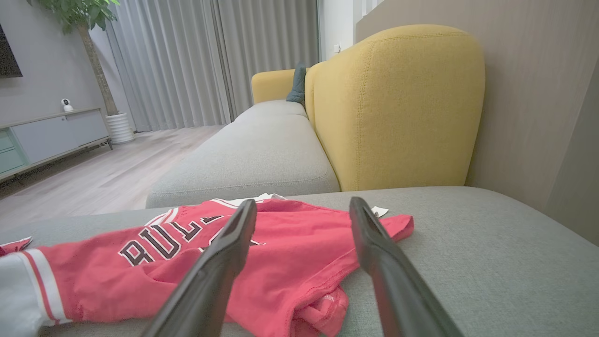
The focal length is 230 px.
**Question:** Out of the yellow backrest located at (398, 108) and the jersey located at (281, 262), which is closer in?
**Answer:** The jersey, it seems.

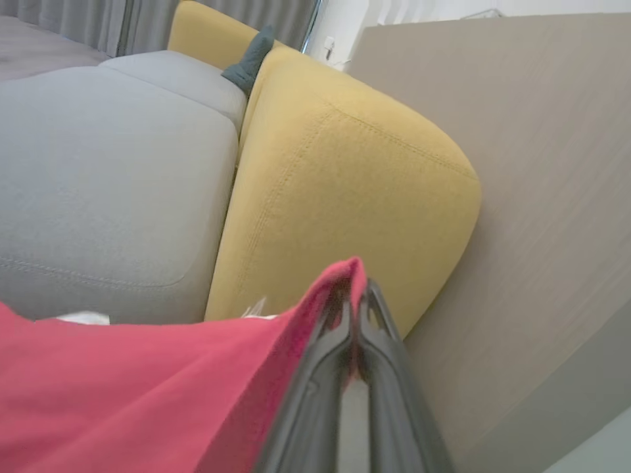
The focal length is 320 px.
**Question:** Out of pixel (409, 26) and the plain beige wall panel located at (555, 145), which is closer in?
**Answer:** The plain beige wall panel located at (555, 145), it seems.

